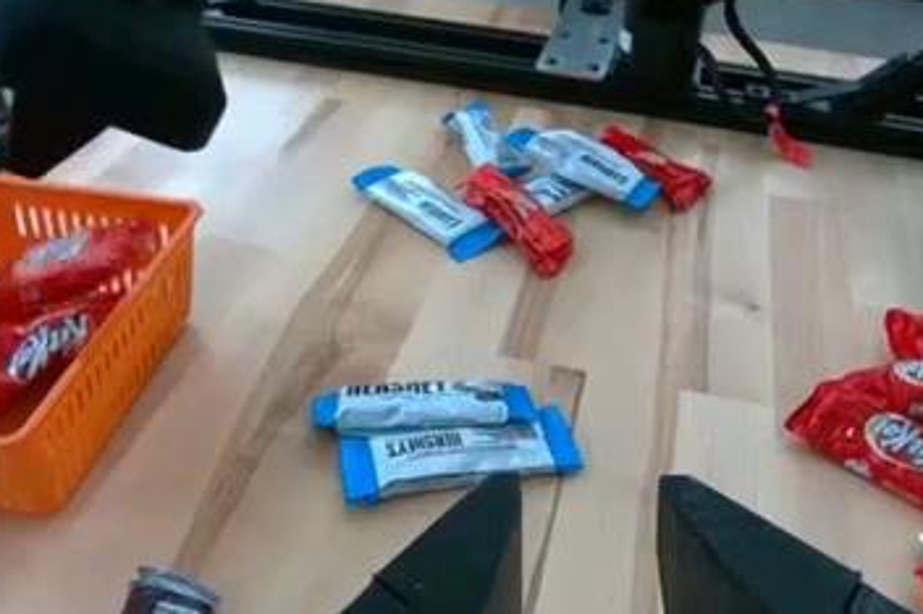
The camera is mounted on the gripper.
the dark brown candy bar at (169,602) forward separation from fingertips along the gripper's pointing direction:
5.5 inches
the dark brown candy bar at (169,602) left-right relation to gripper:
Left
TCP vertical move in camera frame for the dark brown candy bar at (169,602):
Down
